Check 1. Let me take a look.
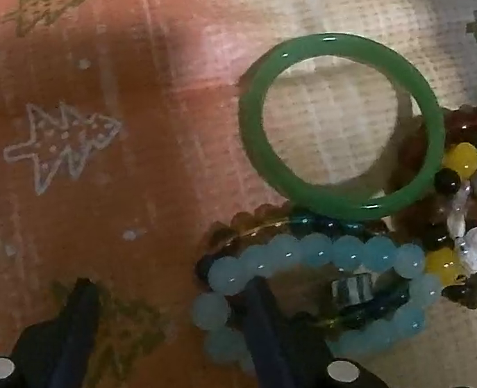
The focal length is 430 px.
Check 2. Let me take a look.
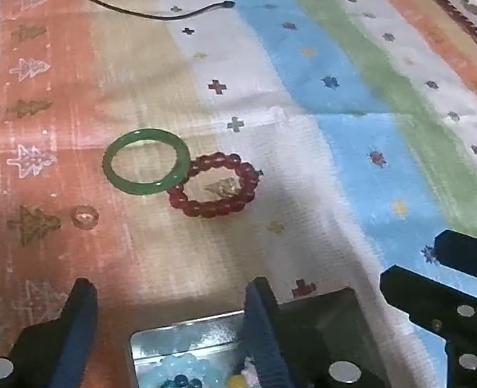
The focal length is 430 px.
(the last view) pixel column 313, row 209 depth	0.367 metres.
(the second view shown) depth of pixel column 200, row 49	0.467 metres.
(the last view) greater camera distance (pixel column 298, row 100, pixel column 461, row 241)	Pixel column 298, row 100.
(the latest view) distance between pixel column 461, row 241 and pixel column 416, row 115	0.345 metres.
